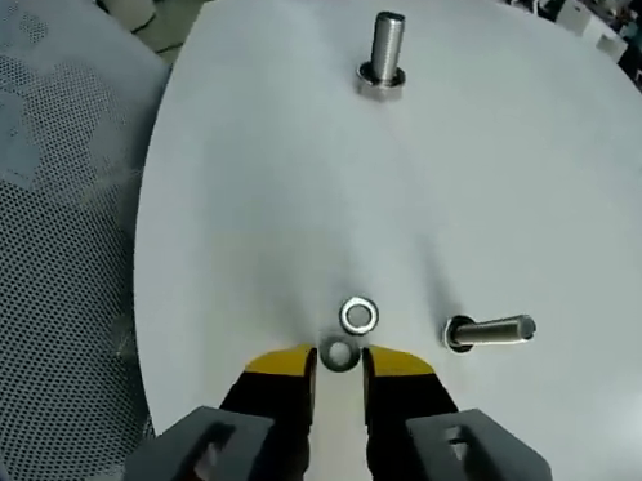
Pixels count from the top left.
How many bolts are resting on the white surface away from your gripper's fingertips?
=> Two
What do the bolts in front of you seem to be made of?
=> Shiny metal
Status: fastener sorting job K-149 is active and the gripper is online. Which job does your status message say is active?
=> The active job is K-149.
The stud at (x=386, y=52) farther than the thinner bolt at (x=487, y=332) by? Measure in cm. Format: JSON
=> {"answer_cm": 5.7}
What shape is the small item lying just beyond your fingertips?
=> A ring
